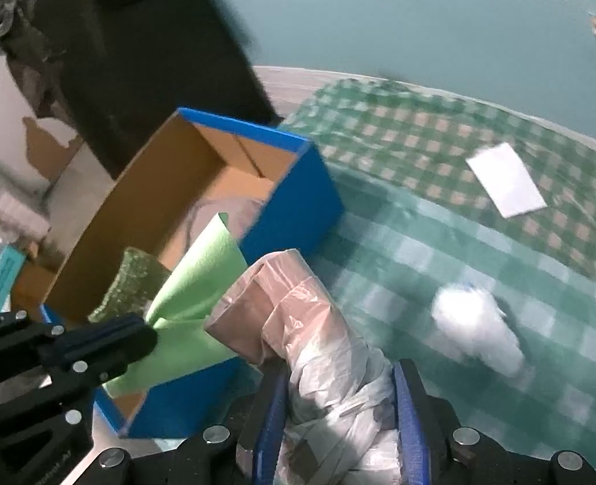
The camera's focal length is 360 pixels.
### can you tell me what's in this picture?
black gripper jaws hold a crinkly plastic-looking item near an open box with a light green cloth hanging over its edge, while a fluffy white wad and a white piece of paper lie on green checked cloth.

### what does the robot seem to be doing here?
it seems to be picking up loose items and putting them in a box.

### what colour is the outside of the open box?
the outside of the box is blue.

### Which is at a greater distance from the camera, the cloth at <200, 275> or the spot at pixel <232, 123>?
spot at pixel <232, 123>

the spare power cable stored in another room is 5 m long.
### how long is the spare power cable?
the spare power cable is 5 m long.

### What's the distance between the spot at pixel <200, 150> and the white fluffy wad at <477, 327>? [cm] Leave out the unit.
41.2

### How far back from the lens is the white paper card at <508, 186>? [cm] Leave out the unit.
67.6

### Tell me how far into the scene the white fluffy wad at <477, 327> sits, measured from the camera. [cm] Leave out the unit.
25.1

